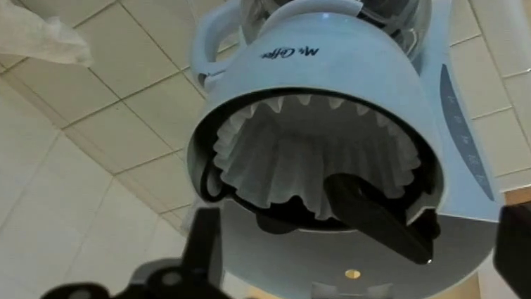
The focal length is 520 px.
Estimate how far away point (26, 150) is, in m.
0.72
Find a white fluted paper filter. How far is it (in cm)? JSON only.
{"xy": [298, 138], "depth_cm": 36.3}
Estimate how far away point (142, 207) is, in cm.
87.3
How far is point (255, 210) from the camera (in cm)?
34.7
